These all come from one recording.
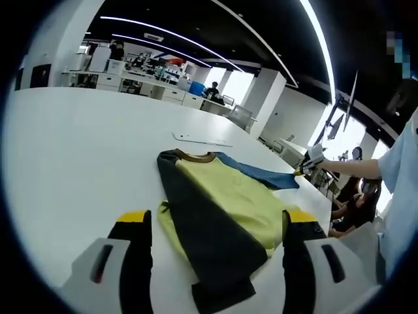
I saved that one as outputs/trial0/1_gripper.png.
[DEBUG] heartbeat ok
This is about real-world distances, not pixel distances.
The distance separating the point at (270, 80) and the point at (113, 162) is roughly 4.6 meters.
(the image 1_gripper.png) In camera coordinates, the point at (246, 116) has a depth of 3.0 meters.
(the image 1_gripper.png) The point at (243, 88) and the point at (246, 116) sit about 2.9 meters from each other.
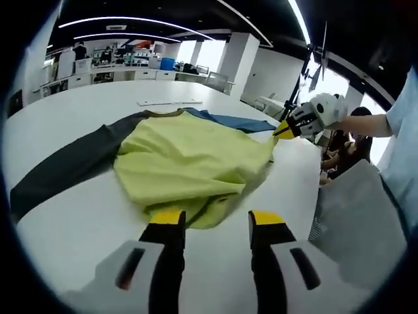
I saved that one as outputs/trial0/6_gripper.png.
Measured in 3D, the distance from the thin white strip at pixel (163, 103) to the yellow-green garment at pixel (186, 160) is 0.4 meters.
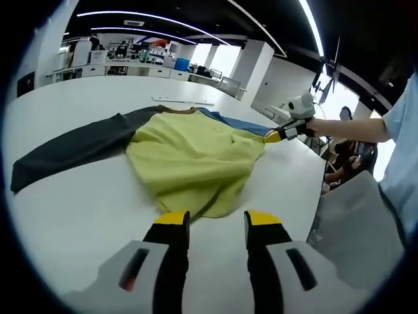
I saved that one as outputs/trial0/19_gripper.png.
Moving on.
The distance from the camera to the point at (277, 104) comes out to 4.3 meters.
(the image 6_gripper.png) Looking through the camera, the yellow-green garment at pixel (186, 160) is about 0.2 meters away.
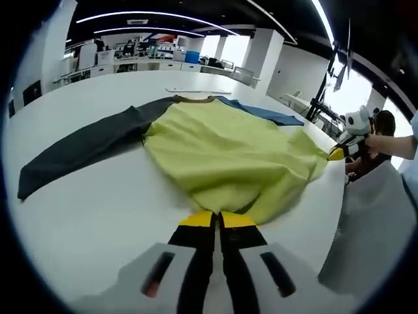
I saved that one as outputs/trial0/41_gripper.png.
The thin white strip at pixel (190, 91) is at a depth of 0.5 meters.
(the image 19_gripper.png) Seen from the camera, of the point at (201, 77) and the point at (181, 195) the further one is the point at (201, 77).
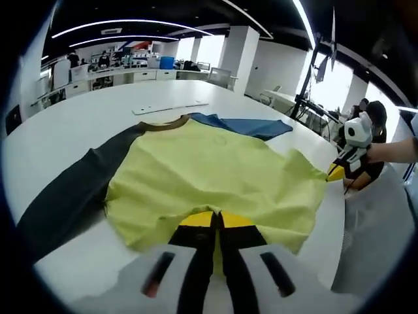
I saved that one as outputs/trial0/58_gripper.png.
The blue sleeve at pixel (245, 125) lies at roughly 0.4 meters from the camera.
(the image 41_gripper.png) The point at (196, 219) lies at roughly 0.1 meters from the camera.
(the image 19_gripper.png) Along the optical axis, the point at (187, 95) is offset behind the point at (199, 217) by 0.5 meters.
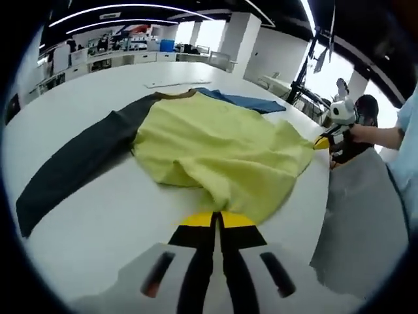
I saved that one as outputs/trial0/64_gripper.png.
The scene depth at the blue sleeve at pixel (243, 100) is 0.5 meters.
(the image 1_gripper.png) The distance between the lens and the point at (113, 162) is 0.2 meters.
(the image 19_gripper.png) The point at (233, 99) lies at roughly 0.9 meters from the camera.
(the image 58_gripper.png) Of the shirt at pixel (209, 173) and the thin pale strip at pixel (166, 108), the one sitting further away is the thin pale strip.
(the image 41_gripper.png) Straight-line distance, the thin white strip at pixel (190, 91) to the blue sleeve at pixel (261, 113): 0.3 meters.
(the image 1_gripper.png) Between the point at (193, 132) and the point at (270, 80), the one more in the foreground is the point at (193, 132).
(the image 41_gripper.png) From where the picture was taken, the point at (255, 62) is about 3.5 meters away.
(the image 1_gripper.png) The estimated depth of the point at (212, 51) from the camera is 4.1 meters.
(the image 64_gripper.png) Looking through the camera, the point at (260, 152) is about 0.2 meters away.
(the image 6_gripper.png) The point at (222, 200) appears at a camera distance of 0.2 meters.
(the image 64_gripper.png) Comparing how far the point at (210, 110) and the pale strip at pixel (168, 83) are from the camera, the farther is the pale strip at pixel (168, 83).
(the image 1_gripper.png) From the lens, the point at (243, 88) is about 5.1 meters away.
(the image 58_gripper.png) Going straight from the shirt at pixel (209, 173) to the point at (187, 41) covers 7.1 meters.
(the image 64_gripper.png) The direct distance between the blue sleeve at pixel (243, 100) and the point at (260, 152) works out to 0.3 meters.
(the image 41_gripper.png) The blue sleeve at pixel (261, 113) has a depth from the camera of 0.5 meters.
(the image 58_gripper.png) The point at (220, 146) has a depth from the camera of 0.3 meters.
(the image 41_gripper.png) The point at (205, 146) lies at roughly 0.2 meters from the camera.
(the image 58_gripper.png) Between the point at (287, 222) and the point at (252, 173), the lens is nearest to the point at (287, 222).
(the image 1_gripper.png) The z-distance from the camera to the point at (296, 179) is 0.7 meters.
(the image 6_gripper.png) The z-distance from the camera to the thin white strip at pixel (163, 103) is 0.5 meters.
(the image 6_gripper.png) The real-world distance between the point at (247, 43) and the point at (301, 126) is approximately 4.4 meters.
